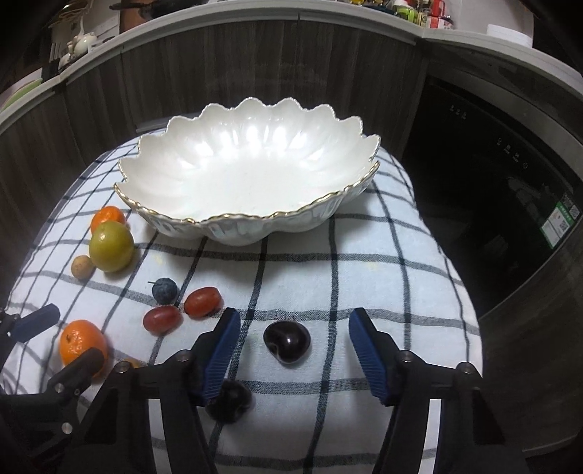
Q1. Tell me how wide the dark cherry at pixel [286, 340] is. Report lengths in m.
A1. 0.027 m.

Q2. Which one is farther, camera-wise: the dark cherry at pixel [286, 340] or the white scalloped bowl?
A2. The white scalloped bowl.

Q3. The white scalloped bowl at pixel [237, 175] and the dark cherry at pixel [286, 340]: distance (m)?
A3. 0.209 m.

